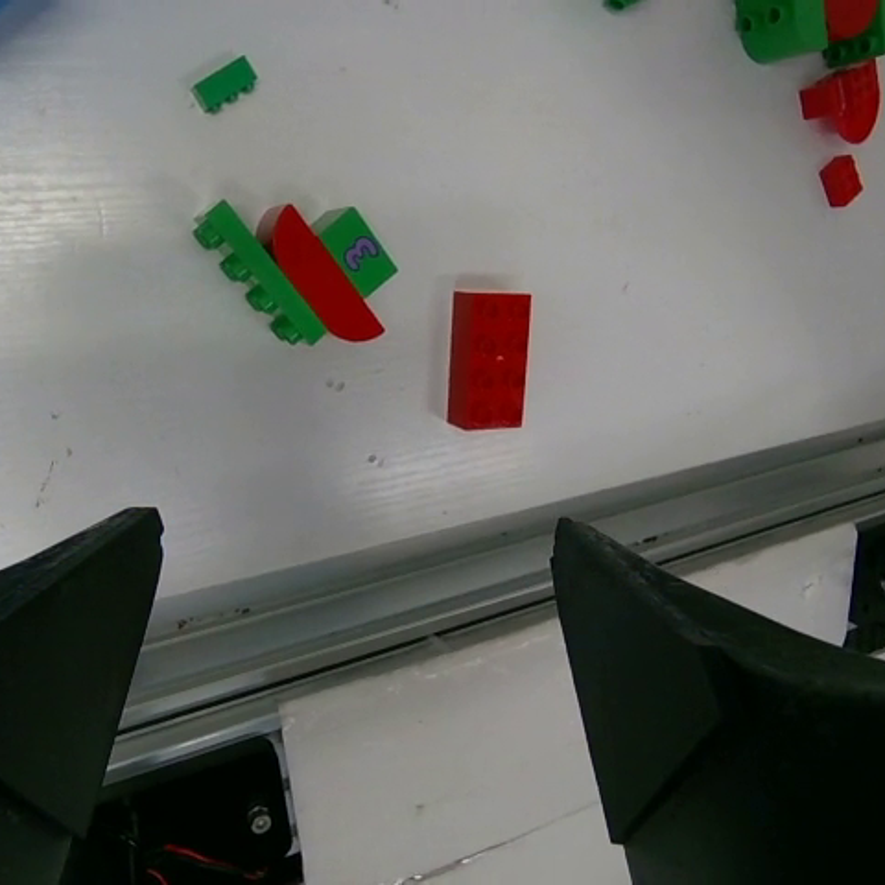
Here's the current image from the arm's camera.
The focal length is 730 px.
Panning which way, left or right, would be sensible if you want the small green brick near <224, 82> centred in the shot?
Left
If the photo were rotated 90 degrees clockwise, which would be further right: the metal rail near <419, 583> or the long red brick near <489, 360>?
The long red brick
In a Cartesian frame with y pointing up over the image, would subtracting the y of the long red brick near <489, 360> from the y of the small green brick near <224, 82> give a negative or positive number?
Positive
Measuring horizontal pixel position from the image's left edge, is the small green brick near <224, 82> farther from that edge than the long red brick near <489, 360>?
No
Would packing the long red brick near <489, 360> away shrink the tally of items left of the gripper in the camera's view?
No
